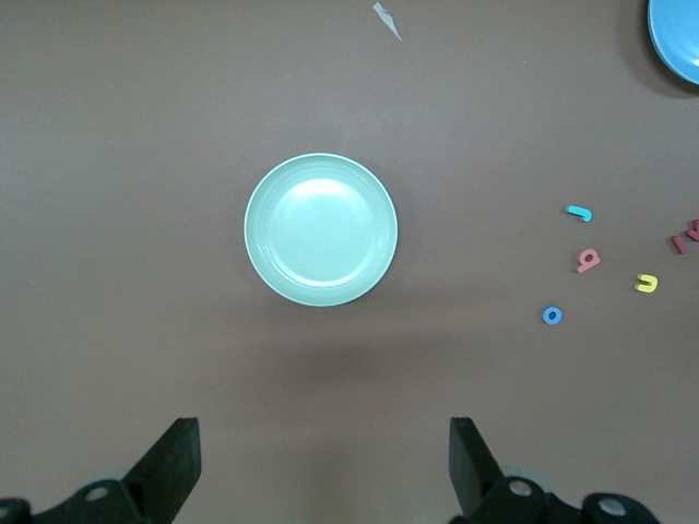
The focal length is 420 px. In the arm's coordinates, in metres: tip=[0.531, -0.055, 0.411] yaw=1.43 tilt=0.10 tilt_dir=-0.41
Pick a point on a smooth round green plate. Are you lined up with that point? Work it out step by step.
Smooth round green plate: at (321, 223)
Where the gripper would land: (353, 256)
Offset right in the image ≈ -0.042 m
Offset up in the image ≈ 0.045 m
Image right, in the arm's axes = (cos(yaw), sin(yaw)) = (cos(1.43), sin(1.43)) = (0.140, 0.990)
Image up, in the arm's axes = (-sin(yaw), cos(yaw)) = (-0.990, 0.140)
Move = offset right × image right + offset up × image up = -0.042 × (0.140, 0.990) + 0.045 × (-0.990, 0.140) = (-0.050, -0.035) m
New position = tip + move = (0.531, -0.055) + (-0.050, -0.035) = (0.481, -0.090) m
Length of the move = √((-0.050)² + (-0.035)²) = 0.061 m
Lined up (within 0.02 m)? 0.061 ≥ 0.02, so no
